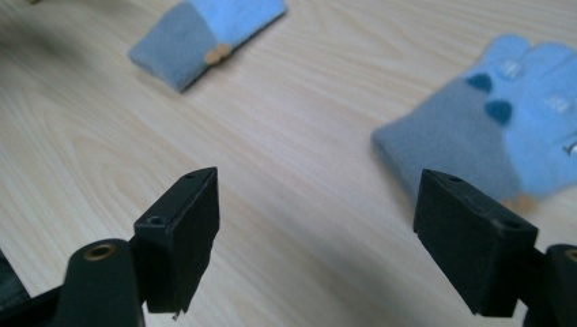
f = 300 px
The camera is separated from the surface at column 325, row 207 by 15.0 centimetres.
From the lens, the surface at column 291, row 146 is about 17.0 centimetres away.
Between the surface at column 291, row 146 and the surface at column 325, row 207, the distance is 4.1 centimetres.
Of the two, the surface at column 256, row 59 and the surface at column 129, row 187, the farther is the surface at column 256, row 59.
